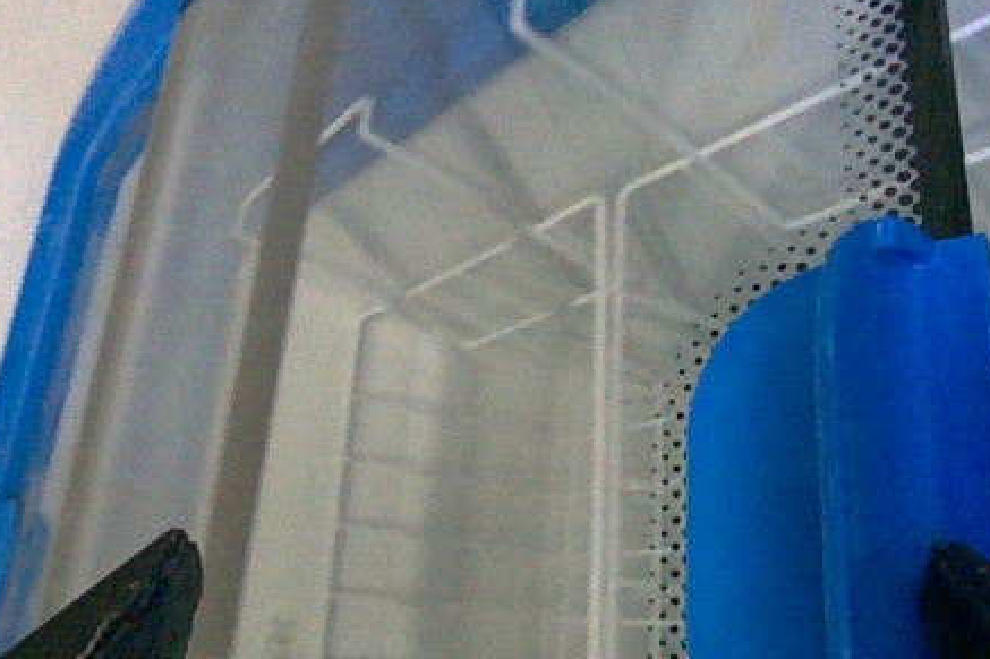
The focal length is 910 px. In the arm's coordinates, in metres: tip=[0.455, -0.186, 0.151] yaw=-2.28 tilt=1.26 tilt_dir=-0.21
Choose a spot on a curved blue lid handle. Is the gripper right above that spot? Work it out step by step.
Curved blue lid handle: at (818, 576)
Going straight down, the gripper lands at: (720, 605)
Gap right in the picture ≈ 0.016 m
Gap up in the picture ≈ 0.000 m
Picture right, in the arm's axes = (cos(yaw), sin(yaw)) = (cos(-2.28), sin(-2.28)) = (-0.651, -0.759)
Picture up, in the arm's axes = (-sin(yaw), cos(yaw)) = (0.759, -0.651)
Move = gap right * picture right + gap up * picture up = 0.016 * (-0.651, -0.759) + 0.000 * (0.759, -0.651) = (-0.010, -0.012) m
Target = tip + move = (0.455, -0.186) + (-0.010, -0.012) = (0.445, -0.198) m
Length of the move = sqrt((-0.010)^2 + (-0.012)^2) = 0.016 m
Lined up (within 0.02 m)? 0.016 < 0.02, so yes
